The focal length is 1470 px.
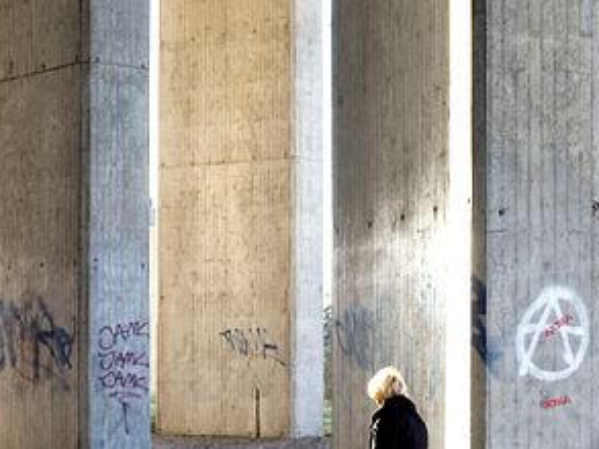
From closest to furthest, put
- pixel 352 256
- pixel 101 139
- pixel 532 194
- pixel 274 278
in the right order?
pixel 532 194 < pixel 352 256 < pixel 101 139 < pixel 274 278

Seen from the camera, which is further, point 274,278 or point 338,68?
point 274,278

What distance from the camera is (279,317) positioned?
80.9 ft

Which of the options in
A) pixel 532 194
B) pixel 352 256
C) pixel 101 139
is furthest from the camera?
pixel 101 139

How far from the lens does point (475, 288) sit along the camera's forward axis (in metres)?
10.8

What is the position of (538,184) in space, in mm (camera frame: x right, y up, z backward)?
(1775, 294, -10920)

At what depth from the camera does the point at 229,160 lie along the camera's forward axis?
2517 centimetres

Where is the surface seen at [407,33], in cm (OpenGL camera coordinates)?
(89, 158, -1221)

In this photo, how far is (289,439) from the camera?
2432 cm

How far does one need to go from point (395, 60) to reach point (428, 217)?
156cm

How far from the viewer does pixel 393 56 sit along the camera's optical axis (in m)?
12.5

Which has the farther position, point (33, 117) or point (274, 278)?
point (274, 278)

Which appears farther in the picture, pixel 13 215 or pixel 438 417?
pixel 13 215

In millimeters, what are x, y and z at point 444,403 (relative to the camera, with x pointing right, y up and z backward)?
(1124, -1385, -11302)

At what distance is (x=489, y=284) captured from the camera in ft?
35.2

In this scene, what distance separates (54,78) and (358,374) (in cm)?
668

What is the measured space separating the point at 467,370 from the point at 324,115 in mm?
15214

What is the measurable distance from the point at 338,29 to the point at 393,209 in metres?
2.22

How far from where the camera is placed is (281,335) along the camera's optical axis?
80.8 ft

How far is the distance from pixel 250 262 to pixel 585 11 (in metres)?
14.3

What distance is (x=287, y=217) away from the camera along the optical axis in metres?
24.6

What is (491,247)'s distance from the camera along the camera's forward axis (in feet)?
35.3

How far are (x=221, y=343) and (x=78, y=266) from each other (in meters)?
7.96
